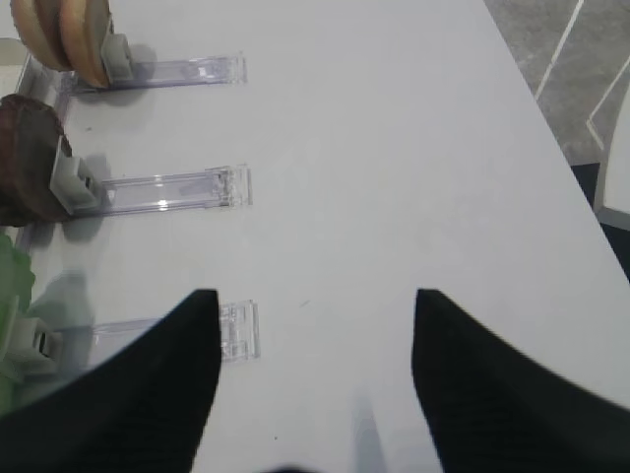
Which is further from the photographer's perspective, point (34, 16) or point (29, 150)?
point (34, 16)

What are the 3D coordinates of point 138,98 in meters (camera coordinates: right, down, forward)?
(-0.167, -0.114, 0.449)

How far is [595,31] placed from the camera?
67.37 inches

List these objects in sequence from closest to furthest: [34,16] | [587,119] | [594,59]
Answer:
[34,16], [587,119], [594,59]

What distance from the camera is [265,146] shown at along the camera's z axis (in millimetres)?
419

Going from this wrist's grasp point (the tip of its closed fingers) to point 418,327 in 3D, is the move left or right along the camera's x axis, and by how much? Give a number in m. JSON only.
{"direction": "right", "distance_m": 0.024}

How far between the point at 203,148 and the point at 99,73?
0.359 feet

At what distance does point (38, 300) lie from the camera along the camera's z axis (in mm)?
337

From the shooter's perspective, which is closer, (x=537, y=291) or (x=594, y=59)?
(x=537, y=291)

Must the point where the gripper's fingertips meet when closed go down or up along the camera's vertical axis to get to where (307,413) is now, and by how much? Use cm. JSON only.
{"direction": "down", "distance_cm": 8.5}

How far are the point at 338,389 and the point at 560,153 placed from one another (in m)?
0.280

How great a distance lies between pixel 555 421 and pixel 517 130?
1.346 ft

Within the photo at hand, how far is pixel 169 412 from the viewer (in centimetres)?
8.5

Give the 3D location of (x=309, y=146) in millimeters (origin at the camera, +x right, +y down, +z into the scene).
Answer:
(-7, -65, 419)

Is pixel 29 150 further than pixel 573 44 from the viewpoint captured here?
No

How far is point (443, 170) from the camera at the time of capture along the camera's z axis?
40.5 centimetres

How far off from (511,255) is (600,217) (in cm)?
17.4

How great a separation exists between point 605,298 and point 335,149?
0.234 meters

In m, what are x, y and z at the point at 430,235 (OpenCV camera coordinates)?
(0.087, 0.011, 0.370)

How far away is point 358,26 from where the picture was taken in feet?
1.691

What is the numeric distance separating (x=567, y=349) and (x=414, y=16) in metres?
0.374

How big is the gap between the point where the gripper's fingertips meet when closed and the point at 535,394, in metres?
0.058

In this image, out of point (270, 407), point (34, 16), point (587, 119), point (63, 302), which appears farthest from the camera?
point (587, 119)

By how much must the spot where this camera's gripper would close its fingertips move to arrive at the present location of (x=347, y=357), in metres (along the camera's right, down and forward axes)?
(0.020, 0.056, 0.197)

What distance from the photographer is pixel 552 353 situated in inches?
12.59

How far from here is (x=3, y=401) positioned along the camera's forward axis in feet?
0.892

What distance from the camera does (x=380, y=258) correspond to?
1.174ft
